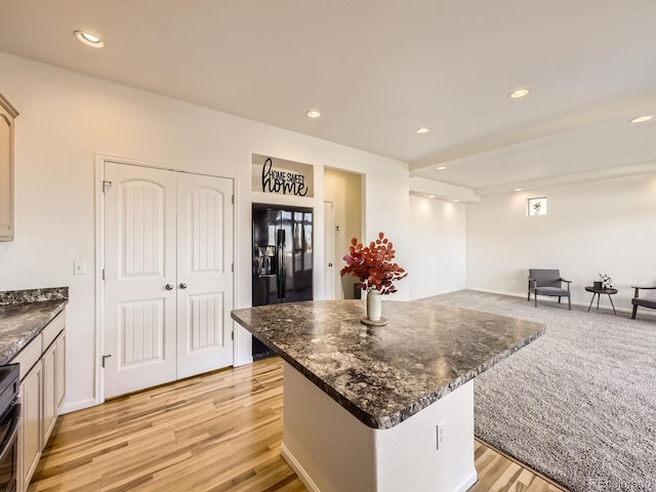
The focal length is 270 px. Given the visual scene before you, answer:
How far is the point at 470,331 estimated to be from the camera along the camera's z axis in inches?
57.7

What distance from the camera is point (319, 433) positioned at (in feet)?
4.54

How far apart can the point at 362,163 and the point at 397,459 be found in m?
3.72

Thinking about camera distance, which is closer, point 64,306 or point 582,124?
point 64,306

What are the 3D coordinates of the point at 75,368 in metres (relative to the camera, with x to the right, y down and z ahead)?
(-2.08, 1.01, 2.24)

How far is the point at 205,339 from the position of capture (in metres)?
2.84

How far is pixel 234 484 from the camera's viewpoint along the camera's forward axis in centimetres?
156

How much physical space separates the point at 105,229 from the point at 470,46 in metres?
3.24

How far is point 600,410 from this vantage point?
7.24 feet

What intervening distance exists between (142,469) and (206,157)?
8.43 feet

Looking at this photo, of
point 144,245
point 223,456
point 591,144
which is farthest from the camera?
point 591,144

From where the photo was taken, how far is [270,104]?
9.06 feet

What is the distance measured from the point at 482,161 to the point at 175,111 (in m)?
4.50

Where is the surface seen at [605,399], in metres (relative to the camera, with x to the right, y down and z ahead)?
(2.40, 1.33, 2.37)

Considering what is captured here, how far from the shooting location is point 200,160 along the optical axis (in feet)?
9.18

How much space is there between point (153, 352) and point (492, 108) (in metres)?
4.15

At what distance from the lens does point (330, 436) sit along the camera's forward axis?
130cm

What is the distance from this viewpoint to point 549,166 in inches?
198

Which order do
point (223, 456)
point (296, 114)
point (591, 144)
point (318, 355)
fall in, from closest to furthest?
point (318, 355) < point (223, 456) < point (296, 114) < point (591, 144)

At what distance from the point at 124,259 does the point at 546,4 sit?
11.7 ft

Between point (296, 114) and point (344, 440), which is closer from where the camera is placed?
point (344, 440)

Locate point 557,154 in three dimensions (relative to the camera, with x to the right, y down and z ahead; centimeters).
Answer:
(365, -146, 435)

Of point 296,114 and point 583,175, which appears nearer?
point 296,114
